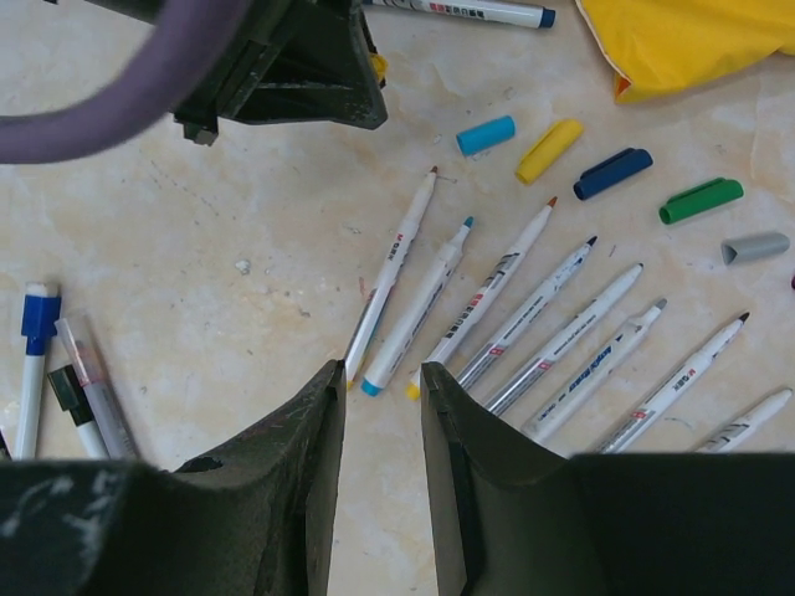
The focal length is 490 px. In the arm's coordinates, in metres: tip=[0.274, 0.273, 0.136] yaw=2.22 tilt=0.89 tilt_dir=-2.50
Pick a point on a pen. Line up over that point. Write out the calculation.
Pen: at (686, 375)
Spot straight below the gripper: (385, 343)
Error right in the picture ≈ 0.164 m
Error up in the picture ≈ -0.016 m
Picture right, in the arm's axes = (cos(yaw), sin(yaw)) = (cos(2.22), sin(2.22)) = (-0.605, 0.797)
Picture up, in the arm's axes = (-sin(yaw), cos(yaw)) = (-0.797, -0.605)
Move = error right × picture right + error up × picture up = 0.164 × (-0.605, 0.797) + (-0.016) × (-0.797, -0.605) = (-0.086, 0.140) m
Target = tip + move = (0.274, 0.273) + (-0.086, 0.140) = (0.188, 0.413) m
Length of the move = √((-0.086)² + 0.140²) = 0.164 m
Lined up before moving (within 0.02 m)? 0.164 ≥ 0.02, so no
